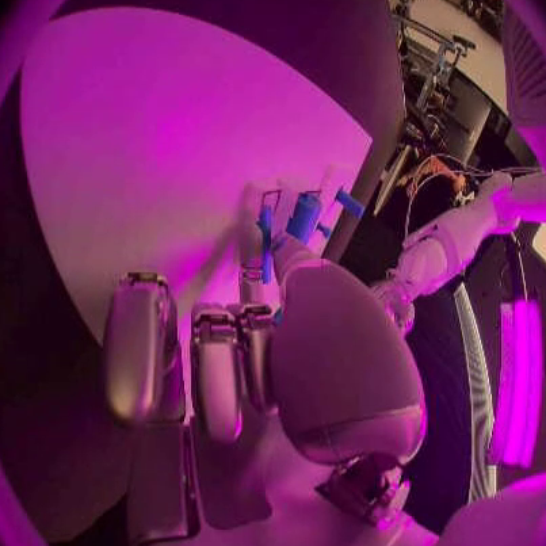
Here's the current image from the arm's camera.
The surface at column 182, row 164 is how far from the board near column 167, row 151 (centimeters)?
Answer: 1.0
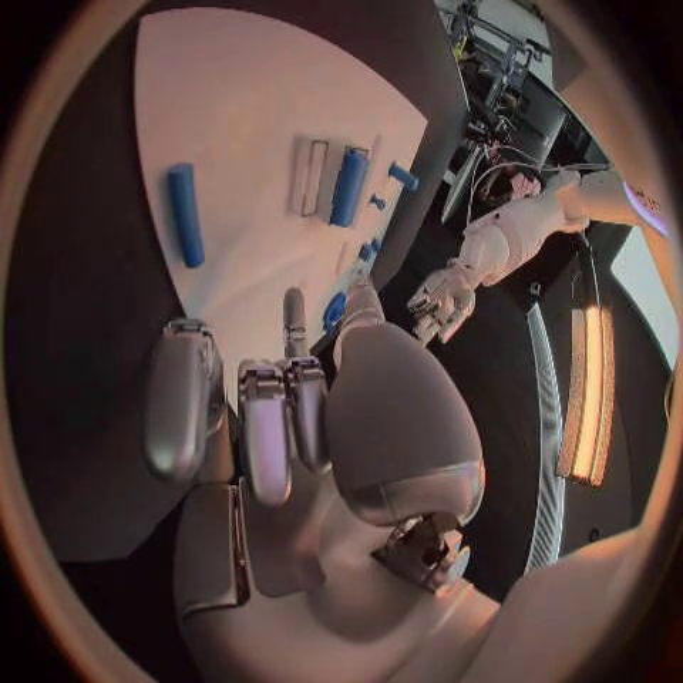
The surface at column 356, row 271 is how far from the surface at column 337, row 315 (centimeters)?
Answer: 7.9
